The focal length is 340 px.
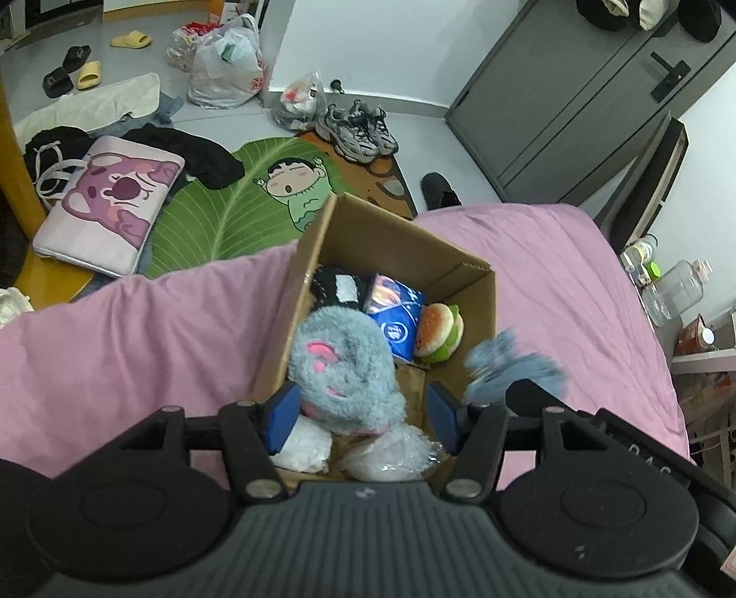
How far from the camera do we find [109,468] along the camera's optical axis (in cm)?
5.4

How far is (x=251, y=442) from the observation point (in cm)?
7.7

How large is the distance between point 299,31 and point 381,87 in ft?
1.524

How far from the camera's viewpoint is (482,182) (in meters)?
1.357

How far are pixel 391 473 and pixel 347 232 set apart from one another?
18.7 centimetres

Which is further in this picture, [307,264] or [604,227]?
[604,227]

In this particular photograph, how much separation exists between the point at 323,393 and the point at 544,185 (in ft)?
4.358

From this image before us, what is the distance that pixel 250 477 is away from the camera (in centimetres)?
6.3

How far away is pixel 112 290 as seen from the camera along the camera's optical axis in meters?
0.234

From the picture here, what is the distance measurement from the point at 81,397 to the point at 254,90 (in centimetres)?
114.8

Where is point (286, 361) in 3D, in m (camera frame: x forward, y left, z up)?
(0.184, 0.042, -0.030)

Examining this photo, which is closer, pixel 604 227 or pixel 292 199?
pixel 604 227

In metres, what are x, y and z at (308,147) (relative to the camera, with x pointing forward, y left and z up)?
(1.020, 0.181, 0.519)

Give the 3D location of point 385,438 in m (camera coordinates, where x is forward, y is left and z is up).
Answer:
(0.224, -0.015, -0.090)

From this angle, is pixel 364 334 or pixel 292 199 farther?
pixel 292 199

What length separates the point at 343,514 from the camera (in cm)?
5.3

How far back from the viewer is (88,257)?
54.2cm

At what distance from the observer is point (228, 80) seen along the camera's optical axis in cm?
86.2

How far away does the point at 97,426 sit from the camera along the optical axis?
189 millimetres

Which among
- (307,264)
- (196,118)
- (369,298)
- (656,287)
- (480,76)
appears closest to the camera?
(307,264)

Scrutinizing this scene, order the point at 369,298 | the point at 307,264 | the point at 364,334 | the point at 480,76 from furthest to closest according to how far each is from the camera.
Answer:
the point at 480,76 → the point at 369,298 → the point at 364,334 → the point at 307,264

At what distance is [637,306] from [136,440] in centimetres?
78.4

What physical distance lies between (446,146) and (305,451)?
145.6cm
